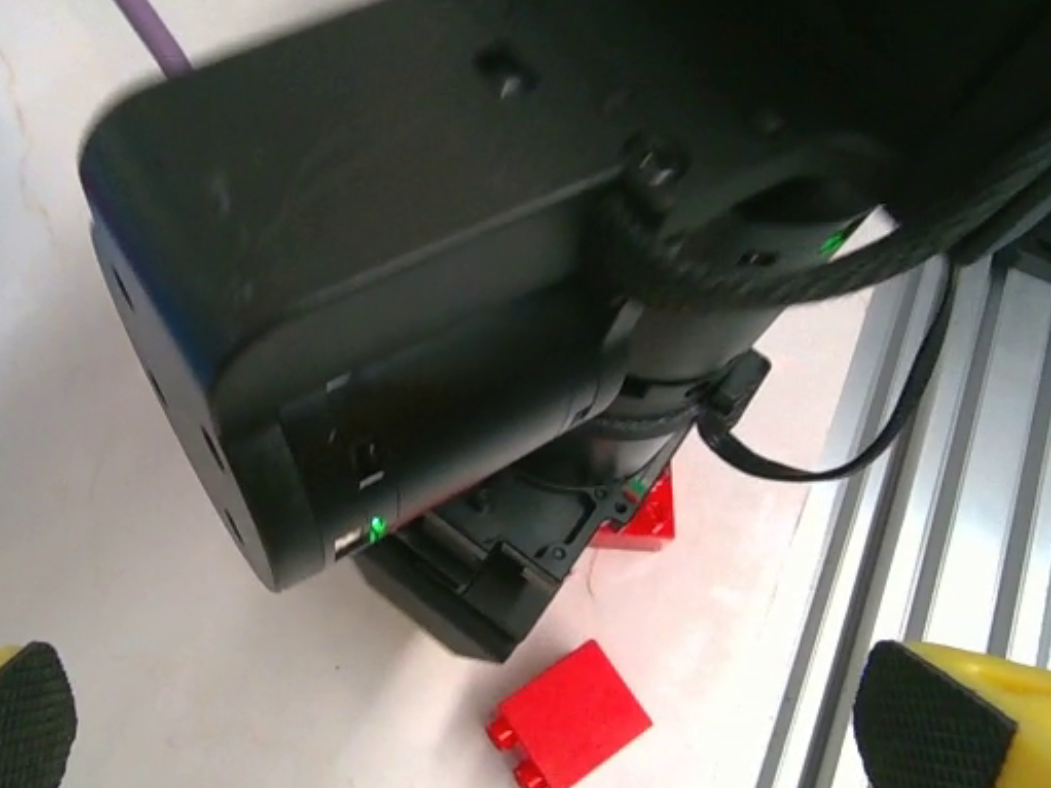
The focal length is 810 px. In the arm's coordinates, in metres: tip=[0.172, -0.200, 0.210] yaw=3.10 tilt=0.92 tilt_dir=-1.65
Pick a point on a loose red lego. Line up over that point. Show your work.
Loose red lego: pixel (570, 717)
Where the gripper would land: (435, 761)
Offset right in the picture ≈ 0.042 m
Offset up in the picture ≈ 0.011 m
Picture right, in the arm's axes = (cos(yaw), sin(yaw)) = (cos(3.10), sin(3.10)) = (-0.999, 0.042)
Picture up, in the arm's axes = (-sin(yaw), cos(yaw)) = (-0.042, -0.999)
Move = offset right × picture right + offset up × picture up = 0.042 × (-0.999, 0.042) + 0.011 × (-0.042, -0.999) = (-0.042, -0.009) m
New position = tip + move = (0.172, -0.200) + (-0.042, -0.009) = (0.130, -0.209) m
Length of the move = √((-0.042)² + (-0.009)²) = 0.043 m
Lined up before moving (within 0.02 m)? 0.043 ≥ 0.02, so no
